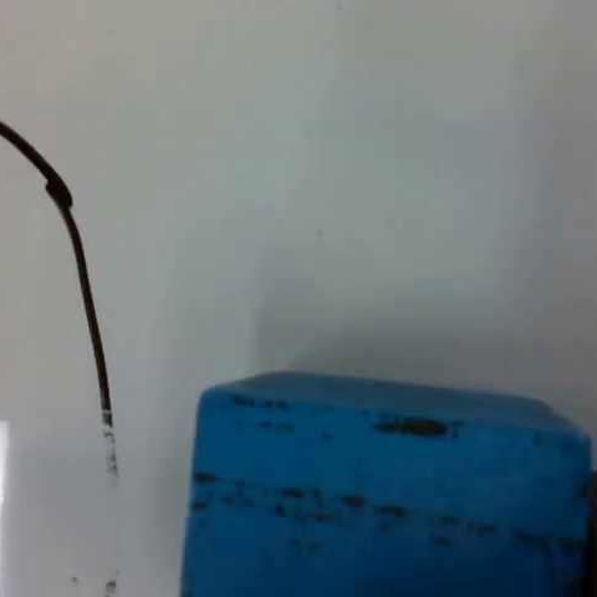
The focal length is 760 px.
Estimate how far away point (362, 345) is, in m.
0.149
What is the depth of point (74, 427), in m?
0.157
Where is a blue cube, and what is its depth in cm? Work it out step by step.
Pixel: (389, 491)
Endpoints: (190, 485), (590, 485)
Span in the image = 590 − 190 = 400 px
True span ≈ 5.2 cm
Distance = focal length × true span ÷ span in the image = 760 × 5.2 ÷ 400 = 9.9 cm
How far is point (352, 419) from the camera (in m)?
0.101
